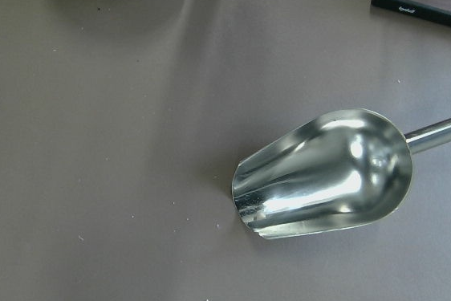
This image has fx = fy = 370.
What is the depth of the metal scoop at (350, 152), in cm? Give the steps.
True size ≈ 9.8 cm
Opposite edges: (344, 110), (361, 225)
Apparent size = √((361 - 344)² + (225 - 110)²) = 116 px
Distance = focal length × true size / apparent size = 370 × 9.8 / 116 = 31.3 cm
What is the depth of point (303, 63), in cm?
36.3
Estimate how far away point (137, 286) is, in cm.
31.6
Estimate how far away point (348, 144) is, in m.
0.32
